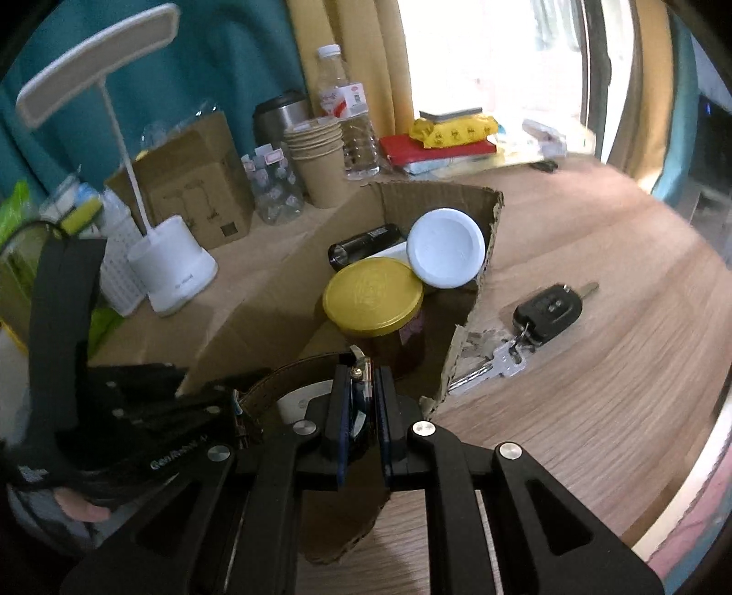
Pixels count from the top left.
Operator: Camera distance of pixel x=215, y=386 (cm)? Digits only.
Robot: 13.9
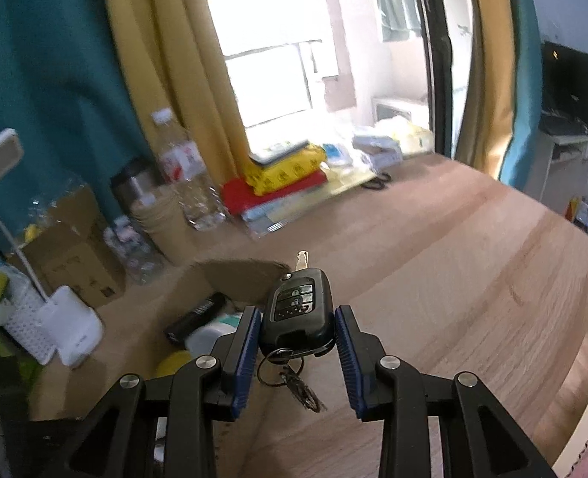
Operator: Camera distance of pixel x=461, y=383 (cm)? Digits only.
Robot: 6.0
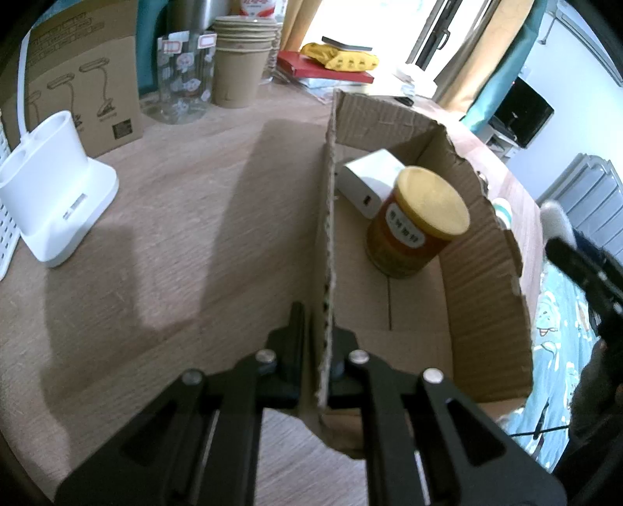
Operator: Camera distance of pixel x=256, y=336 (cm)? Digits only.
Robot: 13.0
